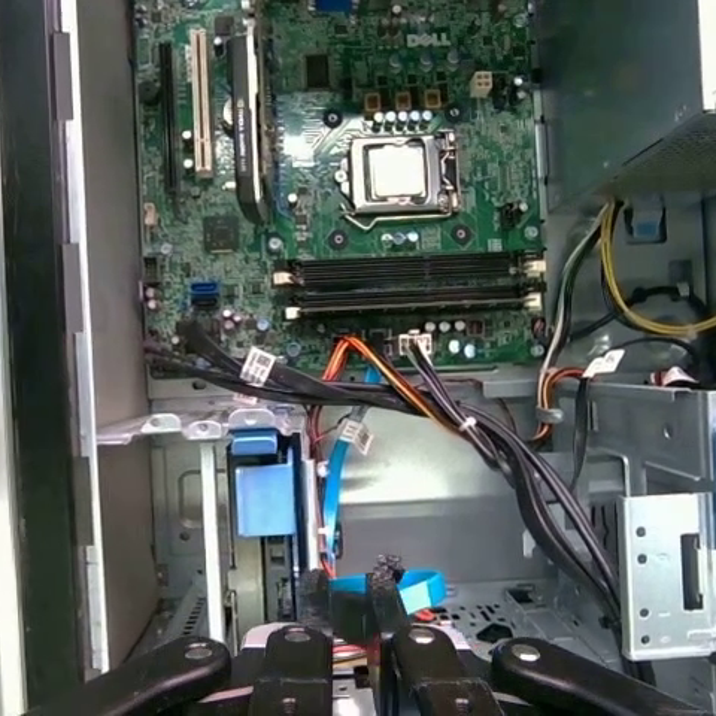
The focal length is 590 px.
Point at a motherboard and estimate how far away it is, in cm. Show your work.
Position in the image: (340, 185)
Edge pixels: (142, 187), (536, 179)
Apparent size = sqrt((536 - 142)^2 + (187 - 179)^2) = 394 px
Physical size ≈ 24.3 cm
Distance = focal length * physical size / apparent size = 590 * 24.3 / 394 = 36.4 cm
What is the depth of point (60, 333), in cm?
20.4
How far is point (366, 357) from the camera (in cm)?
32.2
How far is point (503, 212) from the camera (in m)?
0.355
